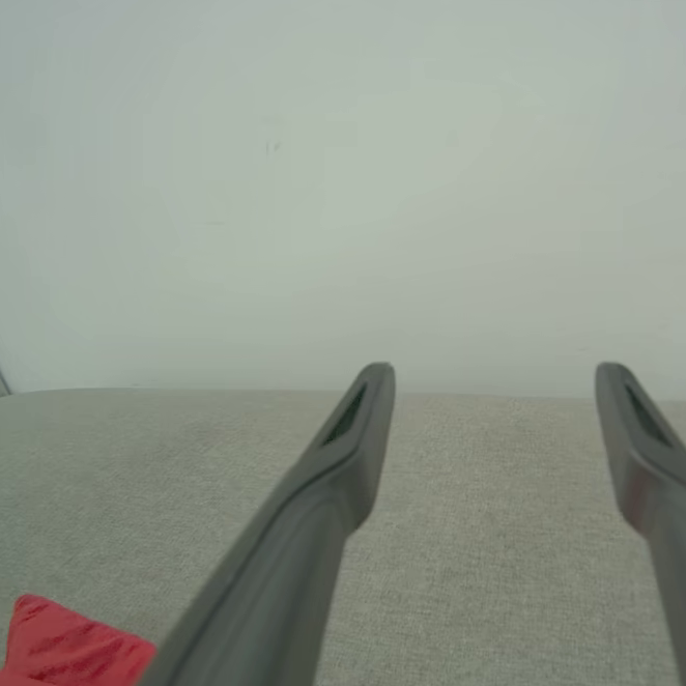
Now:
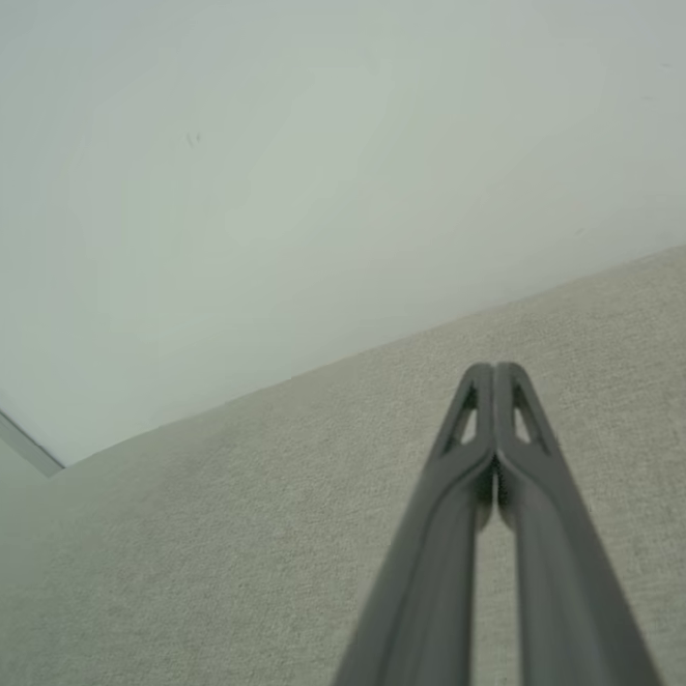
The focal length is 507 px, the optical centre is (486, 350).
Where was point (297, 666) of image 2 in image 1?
out of view
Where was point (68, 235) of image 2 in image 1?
[116, 178]
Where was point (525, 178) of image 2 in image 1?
[556, 288]
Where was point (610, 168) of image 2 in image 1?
[632, 307]
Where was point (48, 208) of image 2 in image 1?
[108, 148]
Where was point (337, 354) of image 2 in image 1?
[324, 377]
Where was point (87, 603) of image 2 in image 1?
[23, 560]
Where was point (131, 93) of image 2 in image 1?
[233, 83]
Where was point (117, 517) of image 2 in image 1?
[73, 477]
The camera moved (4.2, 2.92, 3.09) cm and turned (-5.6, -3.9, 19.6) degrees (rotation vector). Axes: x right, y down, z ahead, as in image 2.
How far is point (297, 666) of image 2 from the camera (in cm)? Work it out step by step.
In image 1: out of view, so can't triangulate
Depth by eye ≈ 22.7 cm
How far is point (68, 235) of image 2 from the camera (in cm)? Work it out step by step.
In image 1: (116, 178)
Lens distortion: too large to triangulate
Depth by eye ≈ 67.1 cm
